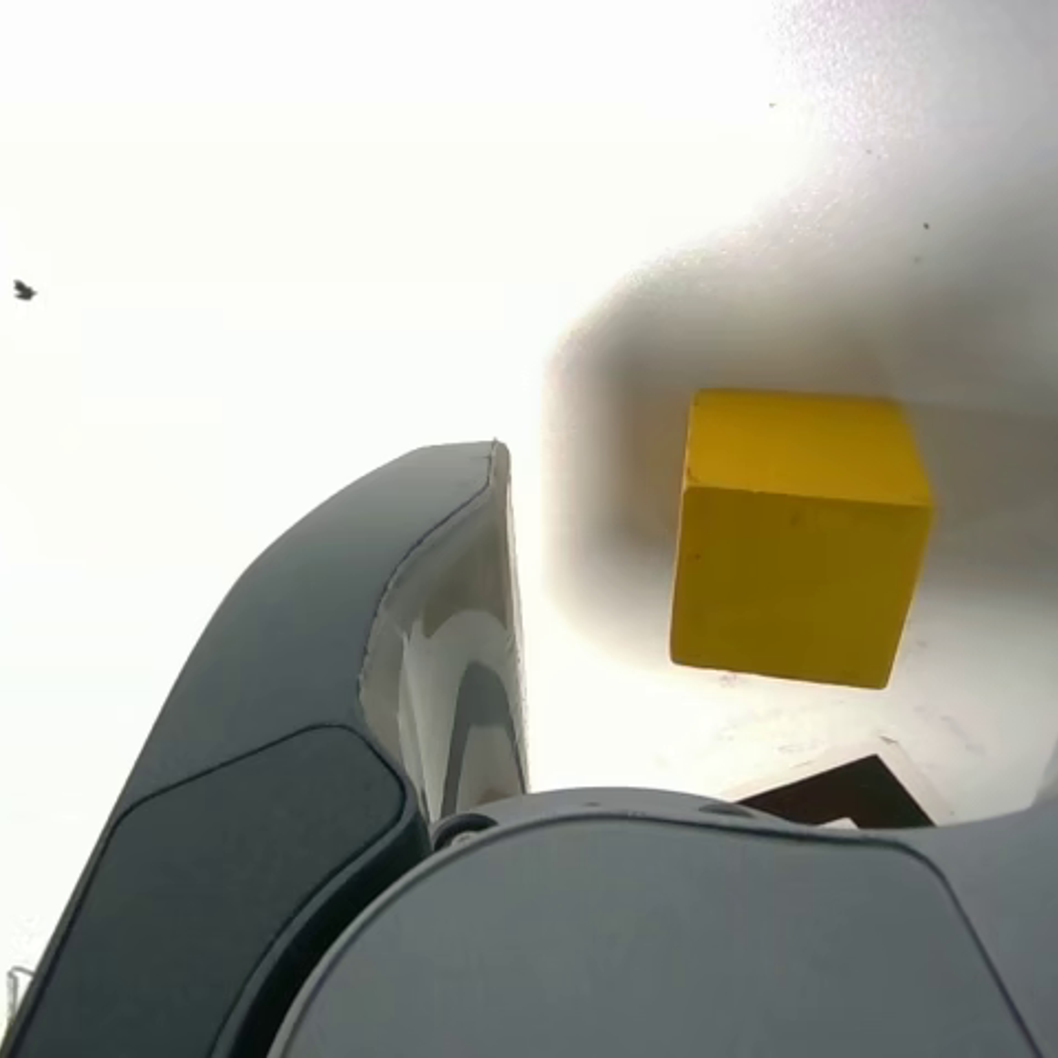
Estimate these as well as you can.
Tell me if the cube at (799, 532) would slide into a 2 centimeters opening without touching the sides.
no
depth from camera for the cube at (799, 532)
Maybe 14.4 centimeters.
